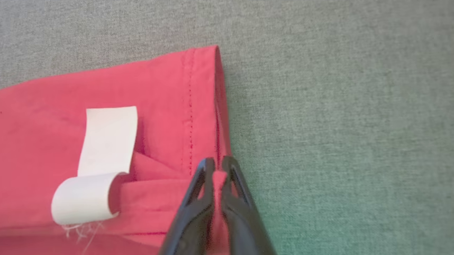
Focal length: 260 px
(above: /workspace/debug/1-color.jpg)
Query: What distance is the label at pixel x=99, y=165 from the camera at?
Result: 11.5 cm
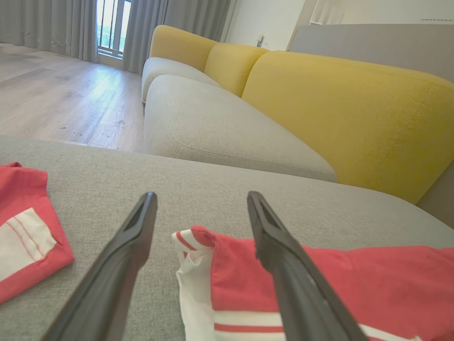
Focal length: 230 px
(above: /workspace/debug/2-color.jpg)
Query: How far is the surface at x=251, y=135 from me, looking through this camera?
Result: 69.0 cm
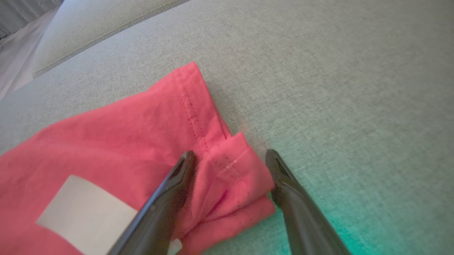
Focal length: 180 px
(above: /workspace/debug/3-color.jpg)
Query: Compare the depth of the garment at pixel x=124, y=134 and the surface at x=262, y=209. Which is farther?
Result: the garment at pixel x=124, y=134
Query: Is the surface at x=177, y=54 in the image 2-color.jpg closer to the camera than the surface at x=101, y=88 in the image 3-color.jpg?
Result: no
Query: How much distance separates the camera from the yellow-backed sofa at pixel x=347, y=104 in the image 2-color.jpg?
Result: 84.2 cm
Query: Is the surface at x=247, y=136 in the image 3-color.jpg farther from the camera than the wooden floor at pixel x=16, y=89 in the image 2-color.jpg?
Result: no
